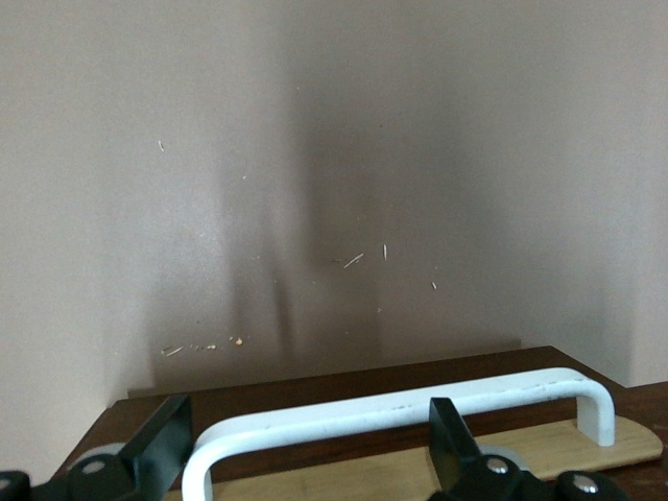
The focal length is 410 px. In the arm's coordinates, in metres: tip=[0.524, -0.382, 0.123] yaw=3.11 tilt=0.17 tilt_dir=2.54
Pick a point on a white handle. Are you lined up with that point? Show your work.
White handle: at (297, 425)
Going straight down, the gripper lands at: (311, 407)
Error right in the picture ~ -0.007 m
Error up in the picture ~ -0.003 m
Picture right, in the arm's axes = (cos(yaw), sin(yaw)) = (cos(3.11), sin(3.11)) = (-1.000, 0.032)
Picture up, in the arm's axes = (-sin(yaw), cos(yaw)) = (-0.032, -1.000)
Move = error right * picture right + error up * picture up = -0.007 * (-1.000, 0.032) + (-0.003) * (-0.032, -1.000) = (0.007, 0.003) m
Goal = tip + move = (0.524, -0.382) + (0.007, 0.003) = (0.531, -0.379) m
Length of the move = sqrt(0.007**2 + 0.003**2) = 0.008 m
Lined up (within 0.02 m)? 0.008 < 0.02, so yes
